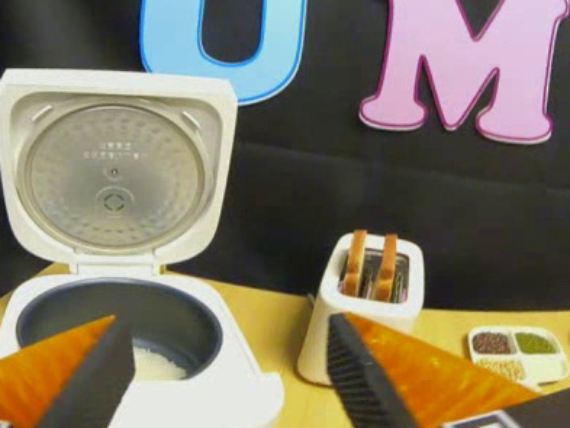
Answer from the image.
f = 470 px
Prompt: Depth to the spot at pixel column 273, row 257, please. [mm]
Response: About 838mm.

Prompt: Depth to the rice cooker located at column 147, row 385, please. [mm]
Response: About 312mm.

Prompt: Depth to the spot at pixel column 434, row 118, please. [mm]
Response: About 737mm.

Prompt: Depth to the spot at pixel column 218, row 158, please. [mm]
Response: About 491mm.

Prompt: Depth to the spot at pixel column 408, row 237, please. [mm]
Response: About 812mm.

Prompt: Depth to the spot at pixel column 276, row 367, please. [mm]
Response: About 620mm.

